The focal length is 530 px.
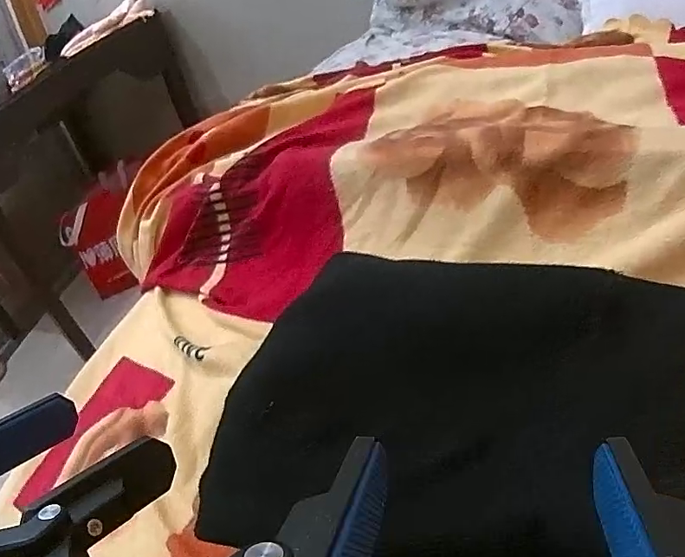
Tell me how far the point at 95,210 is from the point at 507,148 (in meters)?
1.573

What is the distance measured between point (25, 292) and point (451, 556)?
2255 millimetres

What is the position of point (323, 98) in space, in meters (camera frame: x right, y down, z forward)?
(-0.033, -0.231, 0.669)

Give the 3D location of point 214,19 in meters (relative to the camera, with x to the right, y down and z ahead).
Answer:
(-0.447, -0.809, 1.534)

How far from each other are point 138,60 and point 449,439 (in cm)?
174.9

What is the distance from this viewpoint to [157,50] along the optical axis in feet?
5.312

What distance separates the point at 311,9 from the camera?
4.424 ft

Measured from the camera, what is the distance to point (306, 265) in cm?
39.3

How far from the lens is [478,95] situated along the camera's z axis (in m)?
0.427

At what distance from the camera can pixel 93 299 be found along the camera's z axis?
72.35 inches

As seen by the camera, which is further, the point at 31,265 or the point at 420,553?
the point at 31,265

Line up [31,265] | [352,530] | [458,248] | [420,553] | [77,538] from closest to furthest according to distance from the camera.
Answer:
[352,530], [77,538], [420,553], [458,248], [31,265]

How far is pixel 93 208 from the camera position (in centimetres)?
157.9

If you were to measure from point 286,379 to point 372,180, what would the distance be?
175mm

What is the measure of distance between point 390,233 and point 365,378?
5.94 inches

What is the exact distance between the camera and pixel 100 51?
144.2 cm

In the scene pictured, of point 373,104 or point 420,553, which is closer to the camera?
point 420,553

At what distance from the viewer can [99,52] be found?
144.3cm

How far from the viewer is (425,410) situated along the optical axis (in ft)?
0.657

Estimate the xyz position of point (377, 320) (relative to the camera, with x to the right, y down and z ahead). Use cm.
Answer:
(1.5, 1.8, 23.0)

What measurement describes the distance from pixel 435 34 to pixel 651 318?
32.94 inches

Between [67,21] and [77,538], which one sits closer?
[77,538]

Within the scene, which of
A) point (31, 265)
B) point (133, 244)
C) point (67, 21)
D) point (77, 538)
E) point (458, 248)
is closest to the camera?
point (77, 538)
